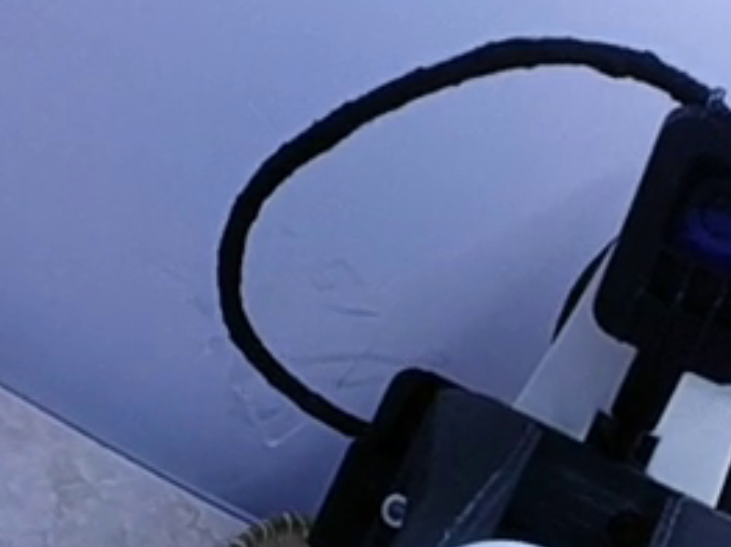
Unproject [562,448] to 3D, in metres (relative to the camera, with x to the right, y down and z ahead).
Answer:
(0.039, 0.034, 0.188)

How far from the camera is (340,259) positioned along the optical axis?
71.7 centimetres

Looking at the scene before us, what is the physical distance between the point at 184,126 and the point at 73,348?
0.201m

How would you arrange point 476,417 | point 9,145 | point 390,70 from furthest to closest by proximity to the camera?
point 9,145 > point 390,70 > point 476,417

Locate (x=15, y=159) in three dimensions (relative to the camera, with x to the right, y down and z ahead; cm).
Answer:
(-28.0, -9.2, 75.1)

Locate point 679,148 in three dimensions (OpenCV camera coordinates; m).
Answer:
(0.058, -0.024, 0.175)

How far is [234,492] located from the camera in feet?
2.508

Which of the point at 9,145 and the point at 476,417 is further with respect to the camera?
the point at 9,145

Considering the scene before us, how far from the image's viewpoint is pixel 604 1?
65.1 centimetres

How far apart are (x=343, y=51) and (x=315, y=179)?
0.094m

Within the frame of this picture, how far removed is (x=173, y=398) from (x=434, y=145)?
0.283m

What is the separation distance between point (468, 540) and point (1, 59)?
2.293ft

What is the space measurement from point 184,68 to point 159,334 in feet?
0.669

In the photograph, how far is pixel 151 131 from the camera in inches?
28.59

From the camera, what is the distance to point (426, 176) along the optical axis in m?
0.695

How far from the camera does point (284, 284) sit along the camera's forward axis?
72.7cm

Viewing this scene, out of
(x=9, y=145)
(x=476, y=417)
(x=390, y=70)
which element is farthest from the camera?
(x=9, y=145)

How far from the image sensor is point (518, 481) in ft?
0.625

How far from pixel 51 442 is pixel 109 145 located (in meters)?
0.229

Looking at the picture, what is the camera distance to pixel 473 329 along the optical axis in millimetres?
708

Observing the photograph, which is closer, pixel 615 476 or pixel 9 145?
pixel 615 476

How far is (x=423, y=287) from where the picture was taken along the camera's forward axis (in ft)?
2.327
